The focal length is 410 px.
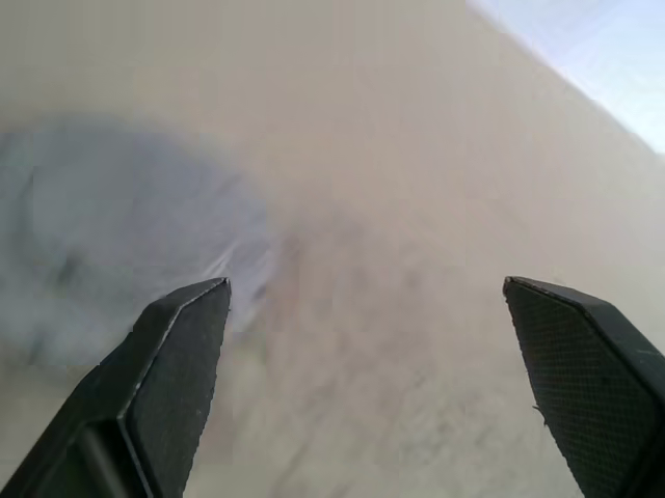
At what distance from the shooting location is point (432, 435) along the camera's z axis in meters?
0.199

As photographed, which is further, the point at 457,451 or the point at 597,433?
the point at 457,451

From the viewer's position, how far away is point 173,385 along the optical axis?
69 mm

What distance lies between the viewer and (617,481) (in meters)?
0.063

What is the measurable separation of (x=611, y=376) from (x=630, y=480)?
1.5 cm

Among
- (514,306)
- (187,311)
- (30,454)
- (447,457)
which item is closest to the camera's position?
(30,454)

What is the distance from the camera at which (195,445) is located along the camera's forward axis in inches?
3.15

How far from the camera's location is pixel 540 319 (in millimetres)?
87

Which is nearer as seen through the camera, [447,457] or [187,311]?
[187,311]

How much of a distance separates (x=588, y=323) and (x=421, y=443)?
0.148m

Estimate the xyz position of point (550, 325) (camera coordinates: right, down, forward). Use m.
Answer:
(0.045, 0.014, 0.083)

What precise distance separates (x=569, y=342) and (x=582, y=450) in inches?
0.74

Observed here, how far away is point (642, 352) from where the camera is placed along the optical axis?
63mm

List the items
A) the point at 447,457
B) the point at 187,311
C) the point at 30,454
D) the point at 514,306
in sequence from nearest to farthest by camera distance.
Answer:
the point at 30,454 → the point at 187,311 → the point at 514,306 → the point at 447,457

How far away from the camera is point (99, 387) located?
0.060 m

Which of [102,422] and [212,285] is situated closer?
[102,422]

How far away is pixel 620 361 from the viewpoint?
62 millimetres

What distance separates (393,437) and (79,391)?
6.30 inches

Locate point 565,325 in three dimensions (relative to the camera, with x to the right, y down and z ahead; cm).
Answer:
(4.5, 1.3, 7.7)

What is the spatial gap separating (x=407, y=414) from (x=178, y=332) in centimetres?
15.7

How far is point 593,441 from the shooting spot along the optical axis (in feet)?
0.227

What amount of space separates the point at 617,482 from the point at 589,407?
0.038 feet

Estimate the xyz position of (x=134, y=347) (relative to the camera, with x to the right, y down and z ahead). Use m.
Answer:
(-0.032, 0.015, 0.066)
